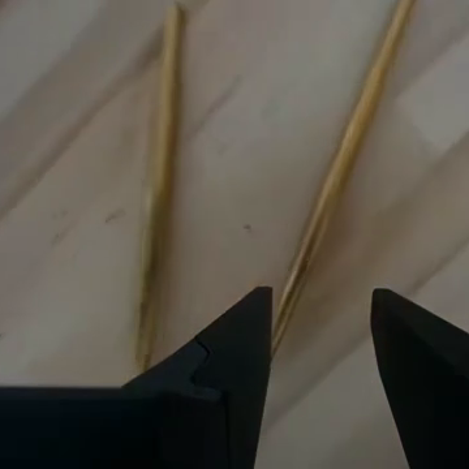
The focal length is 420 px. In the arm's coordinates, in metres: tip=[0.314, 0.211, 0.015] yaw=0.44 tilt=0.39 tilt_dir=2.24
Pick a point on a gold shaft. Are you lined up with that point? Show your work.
Gold shaft: at (341, 167)
Where the gripper would land: (330, 302)
Gap right in the picture: about 0.004 m
Gap up in the picture: about 0.040 m
Picture right, in the arm's axes = (cos(yaw), sin(yaw)) = (cos(0.44), sin(0.44)) = (0.905, 0.426)
Picture up, in the arm's axes = (-sin(yaw), cos(yaw)) = (-0.426, 0.905)
Move = gap right * picture right + gap up * picture up = 0.004 * (0.905, 0.426) + 0.040 * (-0.426, 0.905) = (-0.013, 0.038) m
Goal = tip + move = (0.314, 0.211) + (-0.013, 0.038) = (0.301, 0.249) m
Distance to move = sqrt((-0.013)^2 + 0.038^2) = 0.040 m
Lined up (within 0.02 m)? 0.040 >= 0.02, so no
